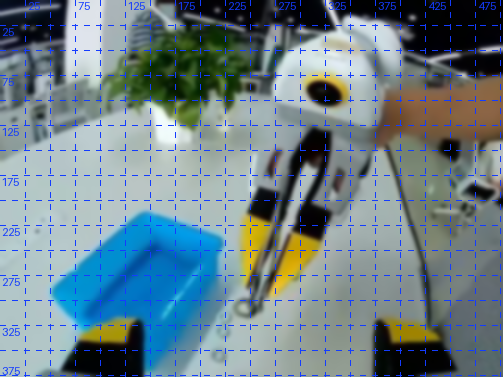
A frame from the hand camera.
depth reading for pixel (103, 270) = 24.3 cm
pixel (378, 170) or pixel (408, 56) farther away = pixel (408, 56)
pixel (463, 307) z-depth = 20.2 cm
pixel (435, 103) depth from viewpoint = 22.0 cm
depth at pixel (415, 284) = 28.9 cm
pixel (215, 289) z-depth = 27.3 cm
